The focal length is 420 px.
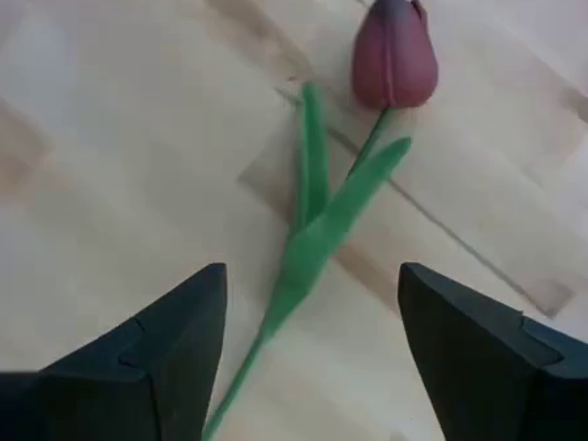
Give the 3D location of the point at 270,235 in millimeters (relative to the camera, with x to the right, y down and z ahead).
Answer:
(-12, 7, 205)

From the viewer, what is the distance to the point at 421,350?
3.74 inches

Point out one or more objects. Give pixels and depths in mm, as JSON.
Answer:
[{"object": "dark red tulip", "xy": [393, 54], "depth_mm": 169}]

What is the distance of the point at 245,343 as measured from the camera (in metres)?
0.209

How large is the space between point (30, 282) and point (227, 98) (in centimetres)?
13.6

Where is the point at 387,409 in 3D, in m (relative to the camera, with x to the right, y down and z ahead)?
(0.046, 0.092, 0.208)

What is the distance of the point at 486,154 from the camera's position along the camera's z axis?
0.200 metres

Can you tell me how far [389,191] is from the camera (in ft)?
0.663

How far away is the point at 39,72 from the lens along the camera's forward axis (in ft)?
0.669

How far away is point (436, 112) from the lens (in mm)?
199

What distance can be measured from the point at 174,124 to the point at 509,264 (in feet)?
0.569

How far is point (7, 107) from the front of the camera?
0.674ft

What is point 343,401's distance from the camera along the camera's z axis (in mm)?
209

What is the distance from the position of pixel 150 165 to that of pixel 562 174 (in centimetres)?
19.6

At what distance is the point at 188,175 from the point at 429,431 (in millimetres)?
171
